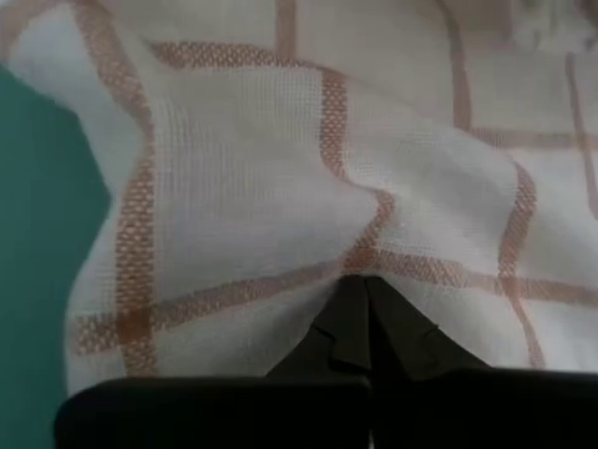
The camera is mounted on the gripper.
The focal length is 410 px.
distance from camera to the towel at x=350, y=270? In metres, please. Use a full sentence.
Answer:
In camera coordinates, the towel at x=350, y=270 has a depth of 0.107 metres.
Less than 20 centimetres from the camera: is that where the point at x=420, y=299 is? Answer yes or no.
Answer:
yes
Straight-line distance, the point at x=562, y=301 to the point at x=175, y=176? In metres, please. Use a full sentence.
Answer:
The actual distance between the point at x=562, y=301 and the point at x=175, y=176 is close to 0.123 metres.
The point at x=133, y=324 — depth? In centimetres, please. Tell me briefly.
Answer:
The depth of the point at x=133, y=324 is 9.3 centimetres.
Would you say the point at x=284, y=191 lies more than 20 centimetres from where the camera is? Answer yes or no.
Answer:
no
